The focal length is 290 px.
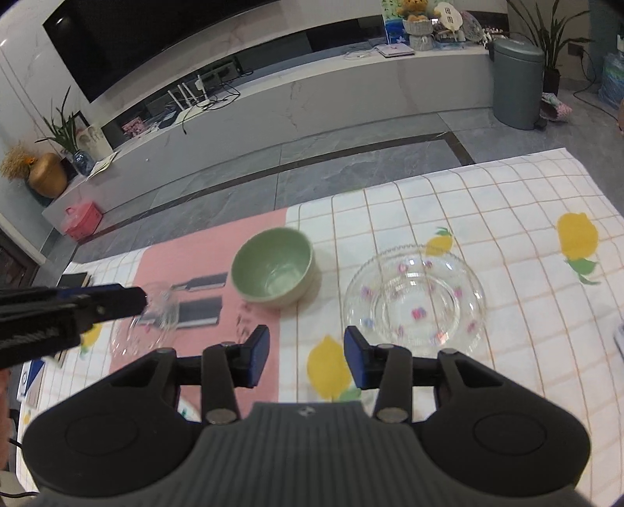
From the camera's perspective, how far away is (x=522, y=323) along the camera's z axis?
0.775ft

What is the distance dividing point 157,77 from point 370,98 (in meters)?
1.148

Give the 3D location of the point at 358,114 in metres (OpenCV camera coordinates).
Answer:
(0.237, -0.692, 1.233)

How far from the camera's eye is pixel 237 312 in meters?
0.353

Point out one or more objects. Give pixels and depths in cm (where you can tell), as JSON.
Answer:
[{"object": "green ceramic bowl", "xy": [275, 269], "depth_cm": 35.2}, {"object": "clear glass plate", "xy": [415, 296]}, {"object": "small clear glass bowl", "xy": [152, 320]}]

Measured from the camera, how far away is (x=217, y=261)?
1.371 ft

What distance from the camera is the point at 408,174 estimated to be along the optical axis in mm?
988

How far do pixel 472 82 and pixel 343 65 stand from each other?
2.028 feet

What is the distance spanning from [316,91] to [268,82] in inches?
9.81

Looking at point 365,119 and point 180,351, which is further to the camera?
point 365,119

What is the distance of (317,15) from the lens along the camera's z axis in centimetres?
102.1

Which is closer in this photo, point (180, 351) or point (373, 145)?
point (180, 351)

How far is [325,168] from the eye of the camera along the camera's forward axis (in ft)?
3.761

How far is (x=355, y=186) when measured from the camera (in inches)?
40.44

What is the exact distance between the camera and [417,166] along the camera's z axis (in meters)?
1.002

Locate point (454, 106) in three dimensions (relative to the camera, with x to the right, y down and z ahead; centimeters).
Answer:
(71.5, -75.7, 114.1)

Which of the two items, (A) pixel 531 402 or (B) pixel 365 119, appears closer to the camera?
(A) pixel 531 402

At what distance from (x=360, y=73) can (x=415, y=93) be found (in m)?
0.273
